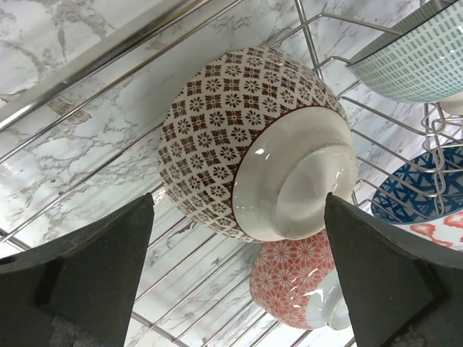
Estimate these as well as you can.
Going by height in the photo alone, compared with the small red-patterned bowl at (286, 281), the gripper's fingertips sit higher.
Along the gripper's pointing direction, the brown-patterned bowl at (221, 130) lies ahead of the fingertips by 0.7 in.
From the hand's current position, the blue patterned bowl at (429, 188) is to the right.
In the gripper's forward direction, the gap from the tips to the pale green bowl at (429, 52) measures 1.3 in.
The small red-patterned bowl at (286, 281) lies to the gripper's right.
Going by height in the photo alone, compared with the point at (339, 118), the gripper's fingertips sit lower.
